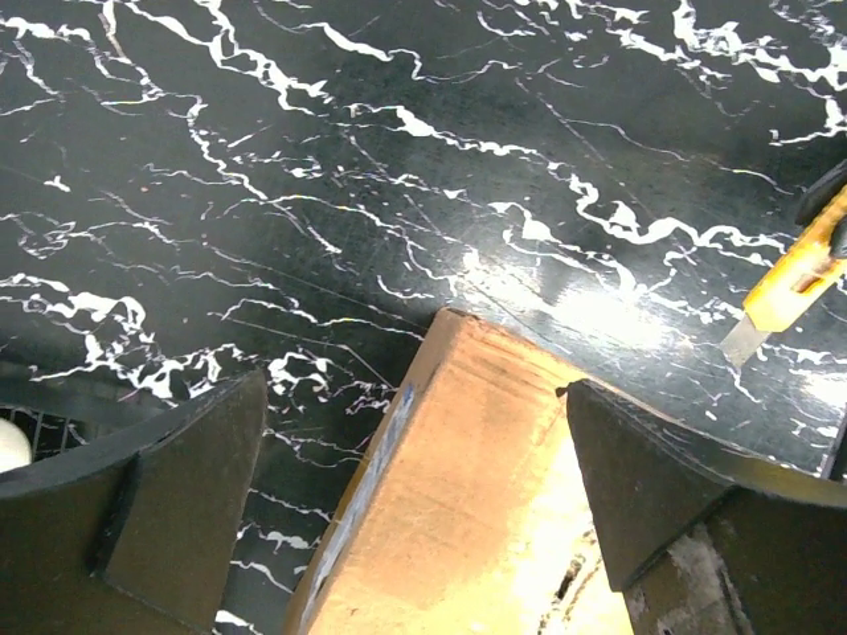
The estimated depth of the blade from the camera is 20.1 centimeters.
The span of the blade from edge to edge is 1.6 centimeters.
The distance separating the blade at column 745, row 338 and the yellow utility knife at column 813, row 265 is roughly 3.7 centimeters.
